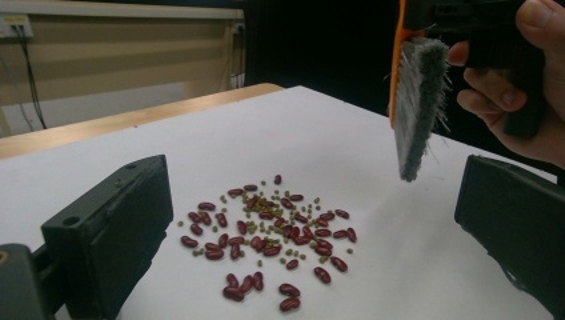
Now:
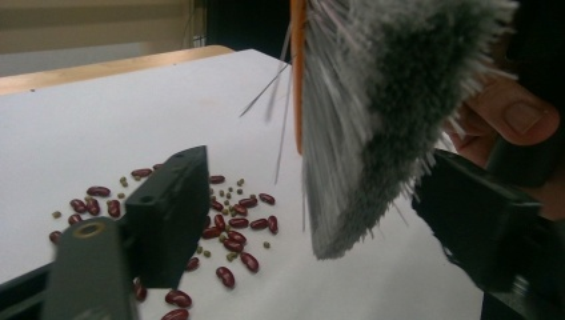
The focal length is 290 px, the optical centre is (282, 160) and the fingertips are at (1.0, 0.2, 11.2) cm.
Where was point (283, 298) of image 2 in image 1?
[372, 293]
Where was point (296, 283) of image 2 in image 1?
[380, 282]
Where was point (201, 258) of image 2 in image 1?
[299, 260]
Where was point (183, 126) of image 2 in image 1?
[258, 153]
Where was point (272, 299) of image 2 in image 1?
[363, 294]
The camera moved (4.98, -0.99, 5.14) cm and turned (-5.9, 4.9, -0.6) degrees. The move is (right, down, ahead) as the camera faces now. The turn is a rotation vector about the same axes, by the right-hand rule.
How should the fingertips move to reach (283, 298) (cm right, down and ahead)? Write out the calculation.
Same point in image 1: (372, 293)
Lens distortion: small
Without the rotation = (372, 293) rotated by (5.9, -4.9, 0.6) degrees = (341, 257)
Disparity in x = 341 - 283 = 58 px
Pixels from centre = 341 - 282 = 59 px
Depth = (focal length * move right - pixels from centre * move ahead) / disparity = (290 * 4.98 - 59 * 5.14) / 58 = (1444.2 - 303.26) / 58 = 1140.94 / 58 = 19.7 cm
Right of the camera = (x - centre x) * depth / focal length = (283 - 282) * 19.7 / 290 = 0.1 cm
Down from the camera = (y - centre y) * depth / focal length = (298 - 160) * 19.7 / 290 = 9.4 cm
From the fingertips = (right, down, depth) - fingertips = (0.1, 9.4, 19.7) - (1.0, 0.2, 11.2) = (-0.9, 9.2, 8.5) cm
If I closed now, would that point be between the fingertips? no
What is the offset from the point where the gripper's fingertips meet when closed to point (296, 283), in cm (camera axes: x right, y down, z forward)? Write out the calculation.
Same point in image 1: (380, 282)
Lens distortion: small
Without the rotation = (380, 282) rotated by (5.9, -4.9, 0.6) degrees = (349, 247)
Disparity in x = 349 - 296 = 53 px
Pixels from centre = 349 - 282 = 67 px
Depth = (focal length * move right - pixels from centre * move ahead) / disparity = (290 * 4.98 - 67 * 5.14) / 53 = (1444.2 - 344.38) / 53 = 1099.82 / 53 = 20.8 cm
Right of the camera = (x - centre x) * depth / focal length = (296 - 282) * 20.8 / 290 = 1.0 cm
Down from the camera = (y - centre y) * depth / focal length = (283 - 160) * 20.8 / 290 = 8.8 cm
From the fingertips = (right, down, depth) - fingertips = (1.0, 8.8, 20.8) - (1.0, 0.2, 11.2) = (0.0, 8.6, 9.6) cm
If I closed now, would that point be between the fingertips? no
